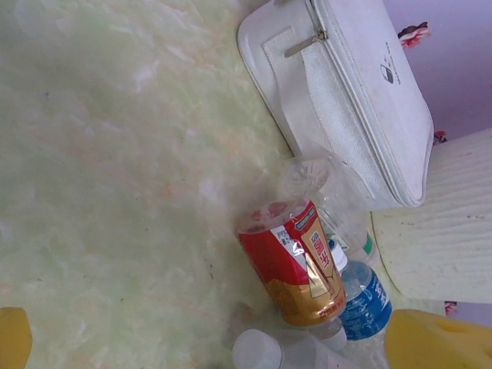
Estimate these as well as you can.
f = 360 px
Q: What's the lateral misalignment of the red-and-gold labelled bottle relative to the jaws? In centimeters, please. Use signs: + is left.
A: -6.5
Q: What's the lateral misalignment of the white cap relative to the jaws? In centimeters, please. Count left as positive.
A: -3.3
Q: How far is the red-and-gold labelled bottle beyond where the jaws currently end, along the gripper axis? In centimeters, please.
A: 14.0
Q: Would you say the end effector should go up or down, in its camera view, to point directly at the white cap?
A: down
